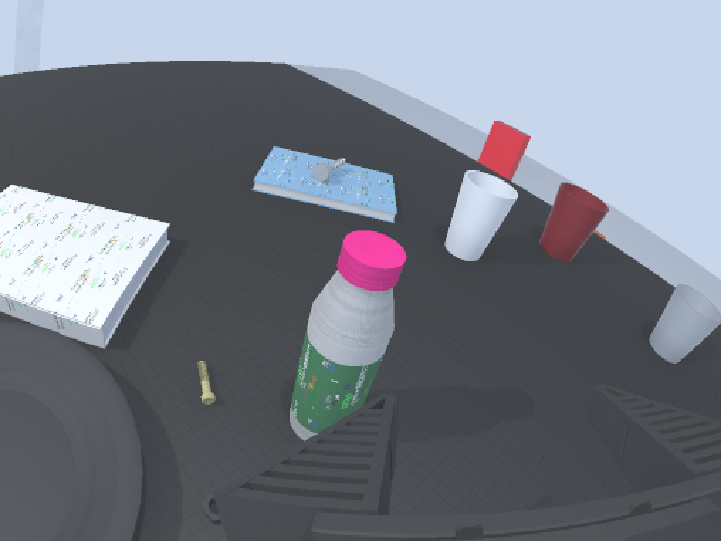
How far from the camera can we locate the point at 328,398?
0.23m

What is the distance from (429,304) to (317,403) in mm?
203

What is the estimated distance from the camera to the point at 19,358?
0.717 feet

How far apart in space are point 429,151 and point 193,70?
1.998 ft

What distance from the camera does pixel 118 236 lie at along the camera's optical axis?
33.3cm

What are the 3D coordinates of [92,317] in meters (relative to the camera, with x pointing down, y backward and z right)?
(0.035, -0.258, -0.191)

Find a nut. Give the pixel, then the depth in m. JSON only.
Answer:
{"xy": [207, 510], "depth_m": 0.195}

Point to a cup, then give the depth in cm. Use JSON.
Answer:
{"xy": [479, 213], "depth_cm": 45.0}

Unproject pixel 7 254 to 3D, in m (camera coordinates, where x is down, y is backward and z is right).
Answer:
(-0.009, -0.271, -0.300)

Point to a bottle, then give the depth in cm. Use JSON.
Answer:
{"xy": [347, 332], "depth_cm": 19.8}

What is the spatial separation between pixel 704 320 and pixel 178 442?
529mm

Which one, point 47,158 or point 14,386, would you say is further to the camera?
point 47,158

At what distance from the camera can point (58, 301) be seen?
10.13 inches

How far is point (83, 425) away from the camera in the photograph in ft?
0.68

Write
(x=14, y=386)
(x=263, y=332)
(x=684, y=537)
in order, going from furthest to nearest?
(x=263, y=332), (x=14, y=386), (x=684, y=537)

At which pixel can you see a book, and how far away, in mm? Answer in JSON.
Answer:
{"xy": [51, 261], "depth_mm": 283}

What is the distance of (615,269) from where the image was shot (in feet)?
1.97

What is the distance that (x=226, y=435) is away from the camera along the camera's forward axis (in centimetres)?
24.5

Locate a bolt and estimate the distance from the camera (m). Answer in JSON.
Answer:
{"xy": [207, 392], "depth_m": 0.256}

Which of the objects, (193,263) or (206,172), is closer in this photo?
(193,263)

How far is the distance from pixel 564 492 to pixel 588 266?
16.36 inches

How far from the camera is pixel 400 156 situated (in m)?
0.73

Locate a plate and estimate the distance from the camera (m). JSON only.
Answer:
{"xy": [39, 467], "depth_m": 0.178}
